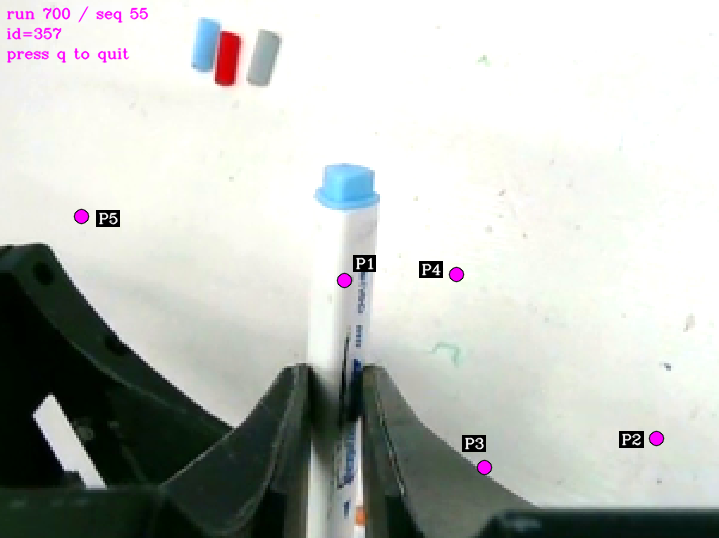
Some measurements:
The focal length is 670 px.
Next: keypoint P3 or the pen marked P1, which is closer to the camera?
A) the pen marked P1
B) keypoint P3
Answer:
A)
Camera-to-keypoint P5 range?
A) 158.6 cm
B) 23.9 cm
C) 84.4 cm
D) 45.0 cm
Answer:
D)
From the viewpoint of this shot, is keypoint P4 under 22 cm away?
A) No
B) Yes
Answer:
A)
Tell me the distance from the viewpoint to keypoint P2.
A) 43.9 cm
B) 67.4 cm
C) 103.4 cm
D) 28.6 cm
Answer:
D)
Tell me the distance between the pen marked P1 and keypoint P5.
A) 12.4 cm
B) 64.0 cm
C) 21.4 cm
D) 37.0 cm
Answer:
D)
